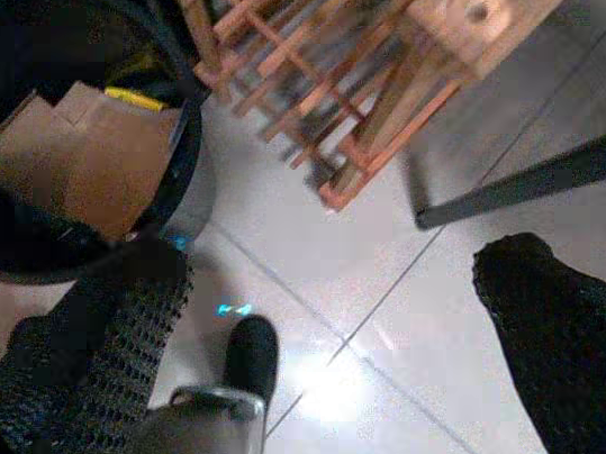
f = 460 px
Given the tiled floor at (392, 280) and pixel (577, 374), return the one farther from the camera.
That's the tiled floor at (392, 280).
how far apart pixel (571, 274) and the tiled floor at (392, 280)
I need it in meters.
About 0.556 m.
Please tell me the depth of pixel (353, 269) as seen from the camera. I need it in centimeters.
Approximately 62.3 cm.
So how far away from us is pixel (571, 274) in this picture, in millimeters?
Somewhere near 78 mm.
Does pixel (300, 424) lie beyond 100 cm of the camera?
no
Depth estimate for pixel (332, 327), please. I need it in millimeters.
Around 616 mm.
